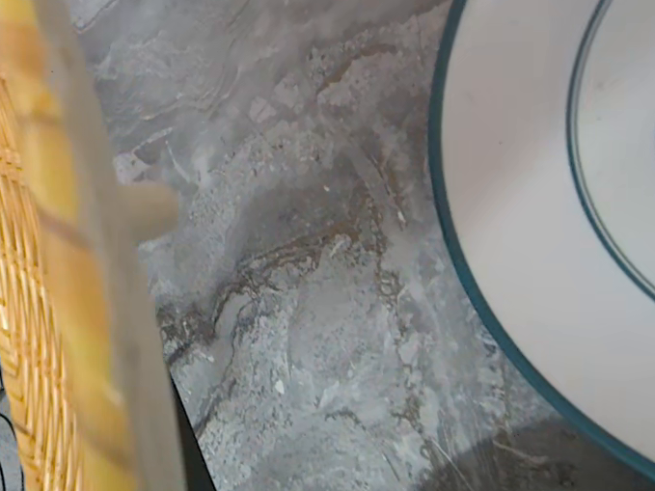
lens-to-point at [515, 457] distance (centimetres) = 23.7
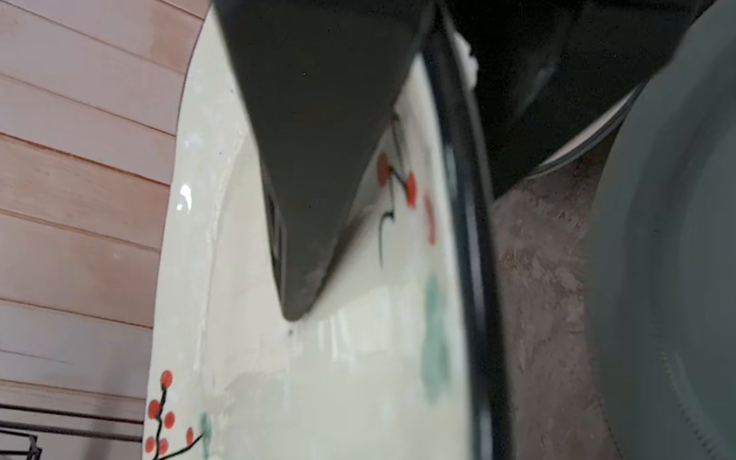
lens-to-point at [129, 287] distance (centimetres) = 61.6
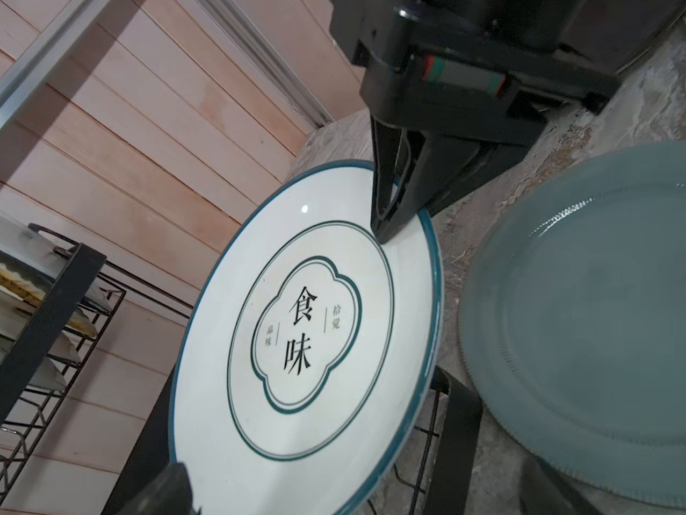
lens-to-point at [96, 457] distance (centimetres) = 54.2
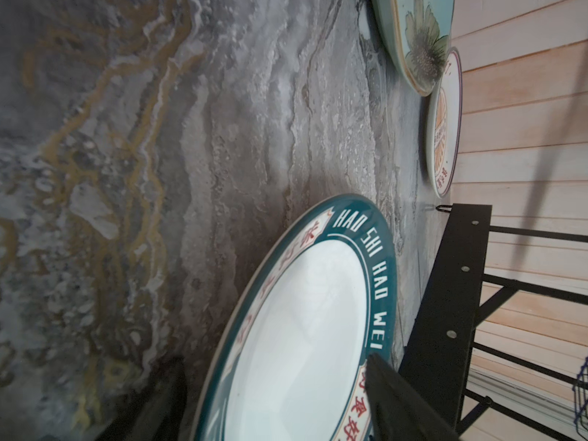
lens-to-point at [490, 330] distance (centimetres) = 74.7
